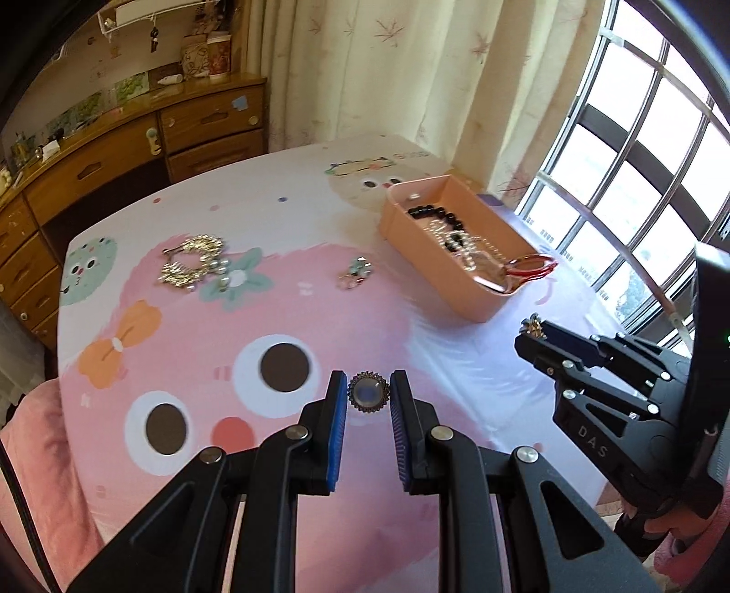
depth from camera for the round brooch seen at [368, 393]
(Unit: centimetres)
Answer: The depth is 12.1 centimetres.
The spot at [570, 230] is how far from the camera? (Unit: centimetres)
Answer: I'd say 45.6 centimetres.
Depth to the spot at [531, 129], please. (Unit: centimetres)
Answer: Roughly 30.3 centimetres.
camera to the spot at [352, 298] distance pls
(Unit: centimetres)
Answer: 25.7 centimetres or so.
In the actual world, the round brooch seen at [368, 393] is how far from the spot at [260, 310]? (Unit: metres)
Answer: Approximately 0.150 metres.
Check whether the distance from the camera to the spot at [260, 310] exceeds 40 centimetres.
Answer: nope
